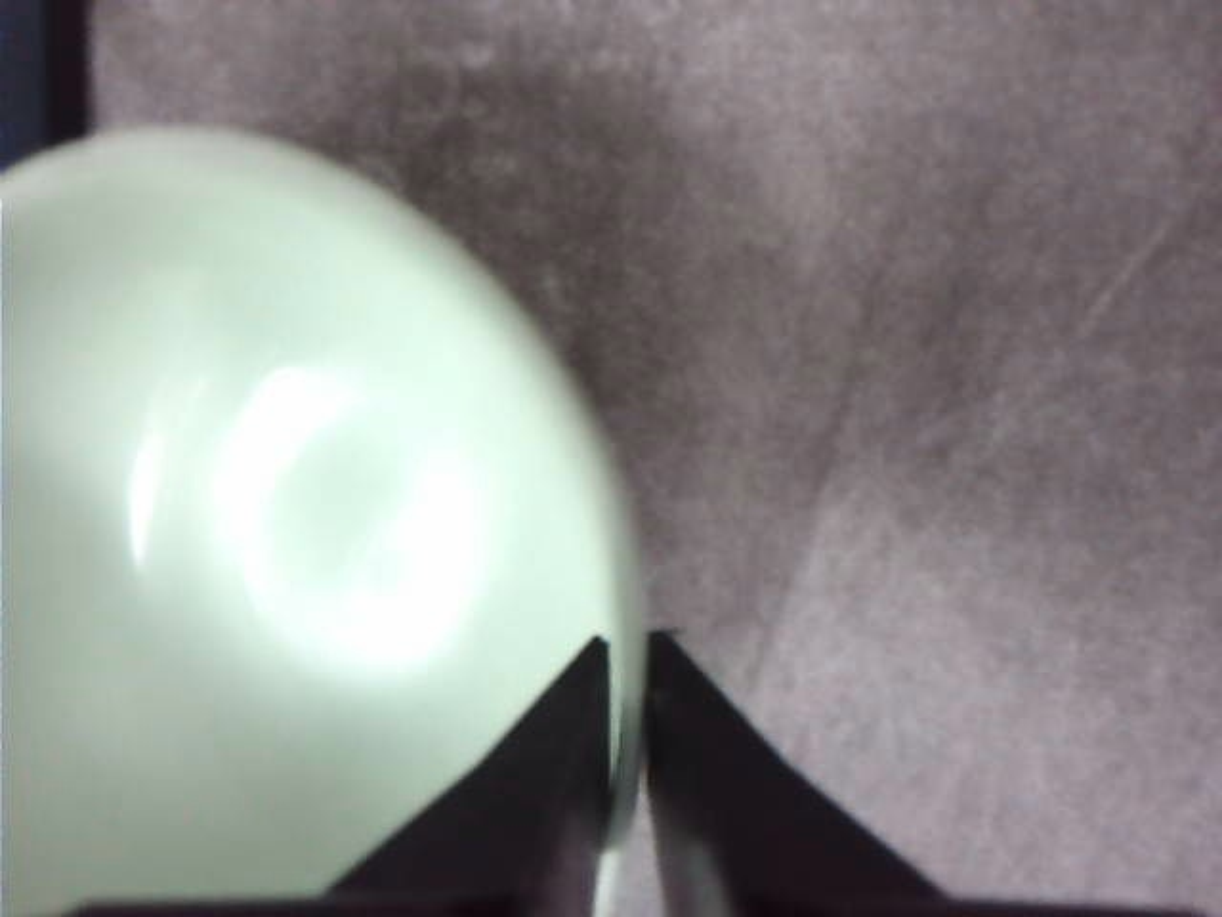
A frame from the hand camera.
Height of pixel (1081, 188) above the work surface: 0 centimetres
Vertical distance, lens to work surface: 15 centimetres
